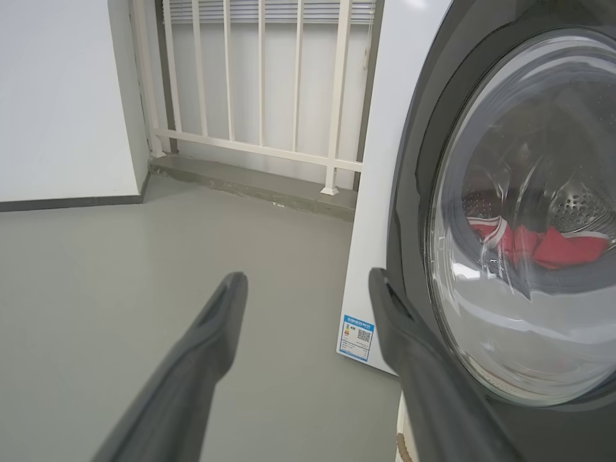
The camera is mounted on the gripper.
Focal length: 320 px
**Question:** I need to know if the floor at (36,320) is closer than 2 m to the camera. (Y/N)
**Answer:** Y.

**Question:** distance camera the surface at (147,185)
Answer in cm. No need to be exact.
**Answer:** 147 cm.

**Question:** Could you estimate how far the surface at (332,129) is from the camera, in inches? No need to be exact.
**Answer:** 45 in.

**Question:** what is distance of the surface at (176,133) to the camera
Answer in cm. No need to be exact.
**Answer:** 147 cm.

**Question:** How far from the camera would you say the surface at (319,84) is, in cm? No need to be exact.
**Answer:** 113 cm.

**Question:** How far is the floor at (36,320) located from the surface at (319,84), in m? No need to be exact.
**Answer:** 1.07 m.

